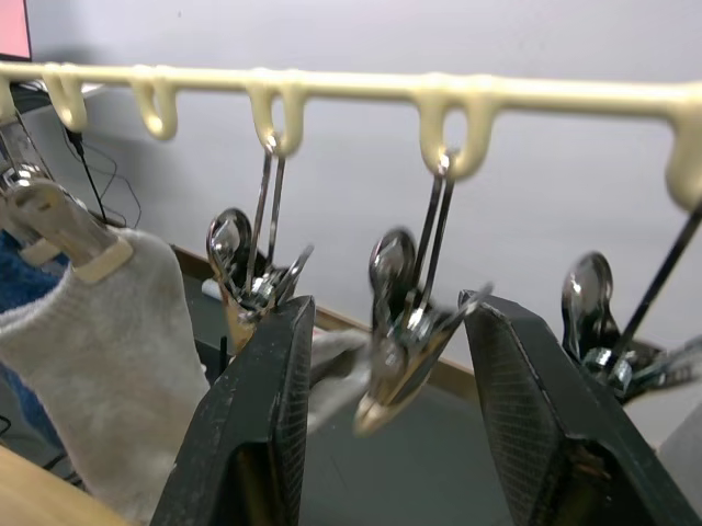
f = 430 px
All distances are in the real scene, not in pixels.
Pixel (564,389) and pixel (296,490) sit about 0.05 m from each other.
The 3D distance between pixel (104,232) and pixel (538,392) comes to 0.18 m.
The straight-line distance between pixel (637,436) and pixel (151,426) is 0.23 m.
